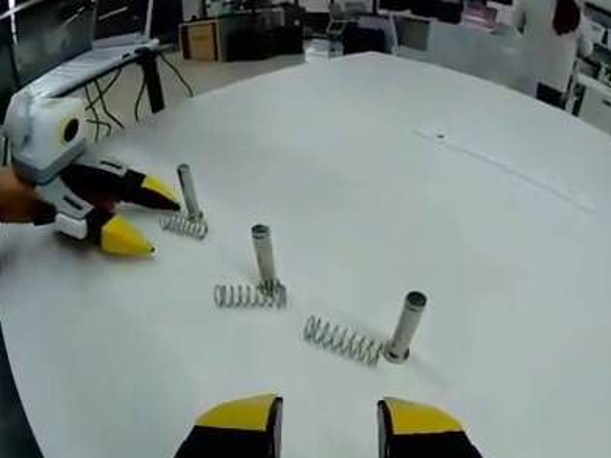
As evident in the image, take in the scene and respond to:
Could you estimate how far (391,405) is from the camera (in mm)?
94

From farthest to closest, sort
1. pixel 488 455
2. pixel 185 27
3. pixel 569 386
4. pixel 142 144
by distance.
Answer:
1. pixel 185 27
2. pixel 142 144
3. pixel 569 386
4. pixel 488 455

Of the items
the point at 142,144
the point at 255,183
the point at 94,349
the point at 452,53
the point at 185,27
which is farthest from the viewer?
the point at 185,27

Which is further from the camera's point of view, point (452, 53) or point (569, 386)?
point (452, 53)

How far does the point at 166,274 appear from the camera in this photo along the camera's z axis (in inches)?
10.19

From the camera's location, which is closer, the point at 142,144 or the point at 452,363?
the point at 452,363

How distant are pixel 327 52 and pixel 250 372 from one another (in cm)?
541.8

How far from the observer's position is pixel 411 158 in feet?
1.317

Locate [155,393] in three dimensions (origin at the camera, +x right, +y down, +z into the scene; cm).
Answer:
(-9.8, 10.3, 17.8)

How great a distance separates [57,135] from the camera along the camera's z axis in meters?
0.220

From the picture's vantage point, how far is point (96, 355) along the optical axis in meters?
0.197

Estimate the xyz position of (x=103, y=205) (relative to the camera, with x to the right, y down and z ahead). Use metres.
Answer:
(-0.205, -0.028, 0.292)

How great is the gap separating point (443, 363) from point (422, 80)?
0.752 meters

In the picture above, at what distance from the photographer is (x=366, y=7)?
461.7 cm

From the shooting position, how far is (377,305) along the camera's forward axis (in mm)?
230

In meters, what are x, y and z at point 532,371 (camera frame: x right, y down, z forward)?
(0.159, 0.097, 0.176)

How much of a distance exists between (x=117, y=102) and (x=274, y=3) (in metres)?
3.398

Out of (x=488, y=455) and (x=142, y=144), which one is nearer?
(x=488, y=455)

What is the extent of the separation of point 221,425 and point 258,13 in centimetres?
551.5

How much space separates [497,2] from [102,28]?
3.197 m

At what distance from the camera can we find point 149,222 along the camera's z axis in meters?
0.313

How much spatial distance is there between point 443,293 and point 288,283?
0.393ft

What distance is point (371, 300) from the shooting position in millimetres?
234
